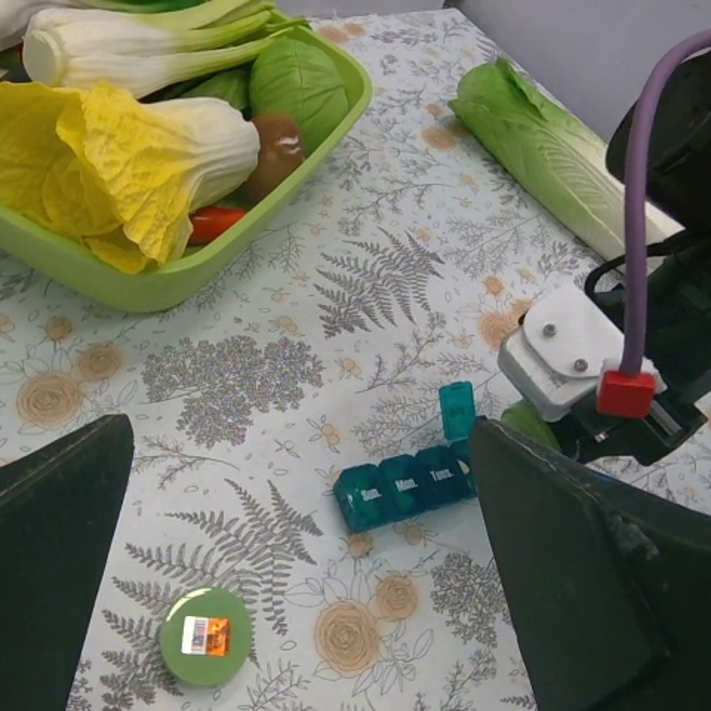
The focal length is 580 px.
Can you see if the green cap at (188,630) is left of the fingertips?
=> Yes.
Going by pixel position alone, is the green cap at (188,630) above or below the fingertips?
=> Below.
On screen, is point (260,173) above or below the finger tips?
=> Above.
